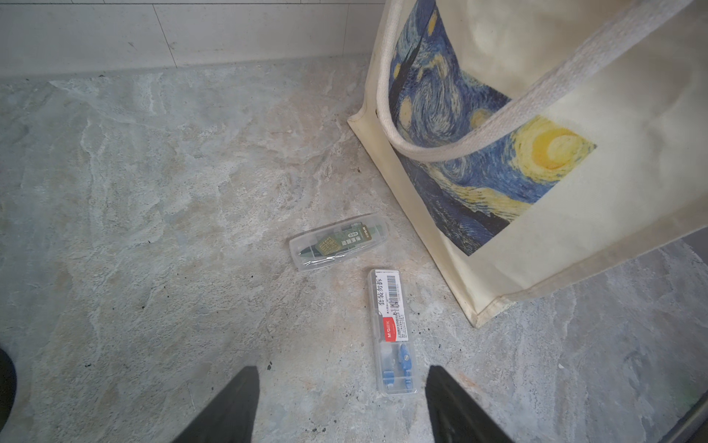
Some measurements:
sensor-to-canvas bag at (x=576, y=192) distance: 16.9 centimeters
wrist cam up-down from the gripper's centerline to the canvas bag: Up 3.4 centimeters
